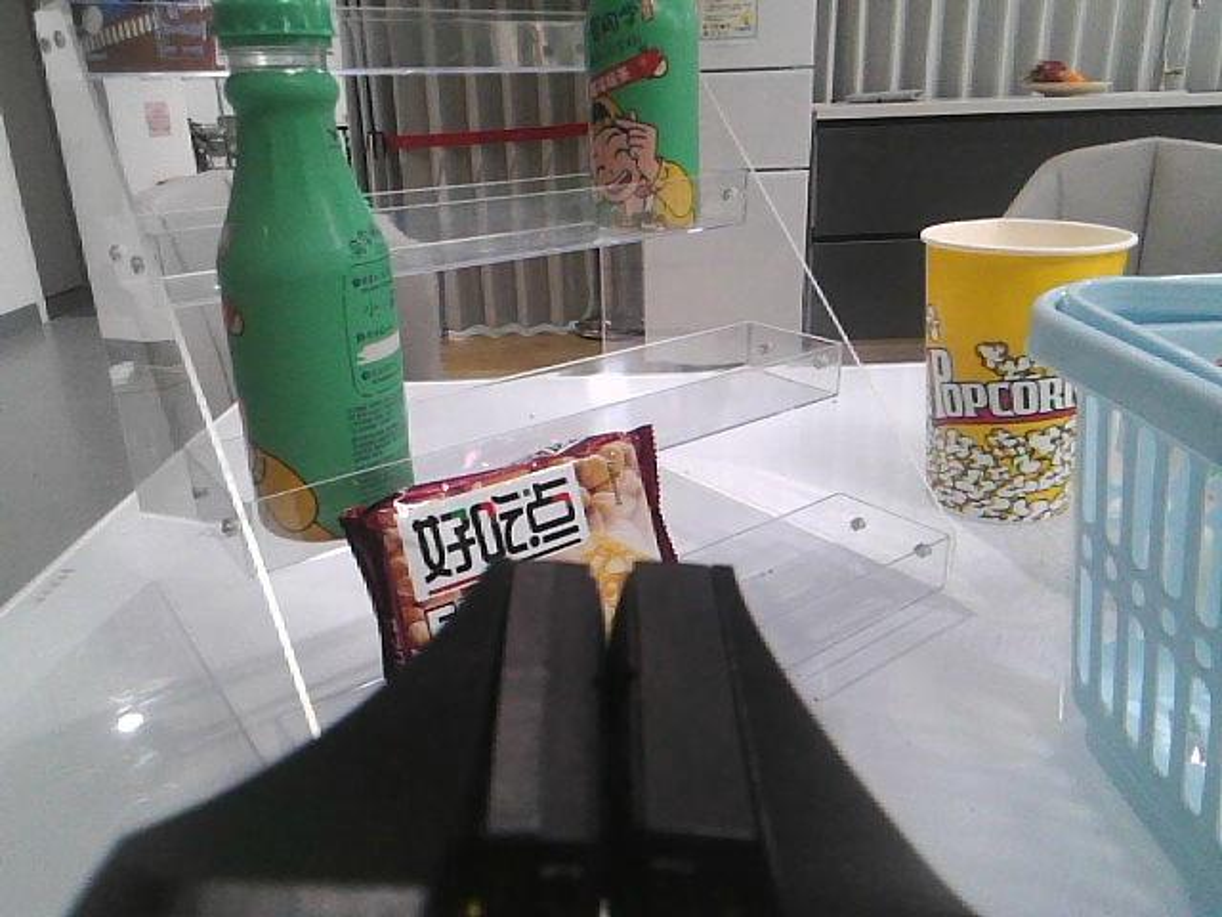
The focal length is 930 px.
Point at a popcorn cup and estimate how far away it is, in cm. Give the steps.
Location: (1012, 365)
Edges: (1029, 220), (1029, 520)
Span in the image = 520 - 220 = 300 px
True span ≈ 19.5 cm
Distance from the camera = focal length * true span / span in the image = 930 * 19.5 / 300 = 60.5 cm
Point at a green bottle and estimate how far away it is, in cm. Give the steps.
Location: (308, 287)
Edges: (218, 277), (388, 250)
Span in the image = sqrt((388 - 218)^2 + (277 - 250)^2) = 172 px
True span ≈ 6.4 cm
Distance from the camera = focal length * true span / span in the image = 930 * 6.4 / 172 = 34.6 cm
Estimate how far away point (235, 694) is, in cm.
45.6
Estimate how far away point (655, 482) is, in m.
0.421
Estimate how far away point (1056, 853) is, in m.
0.346
